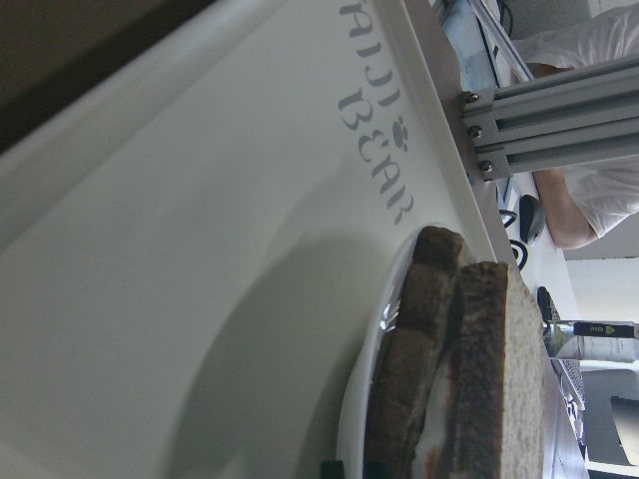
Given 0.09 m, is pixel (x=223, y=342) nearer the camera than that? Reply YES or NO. NO
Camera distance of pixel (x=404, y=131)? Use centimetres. 26.9
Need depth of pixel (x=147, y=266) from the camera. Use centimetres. 12.7
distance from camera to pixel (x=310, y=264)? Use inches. 7.4
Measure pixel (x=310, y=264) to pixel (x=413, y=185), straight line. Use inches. 4.4
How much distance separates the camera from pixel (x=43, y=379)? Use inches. 4.0
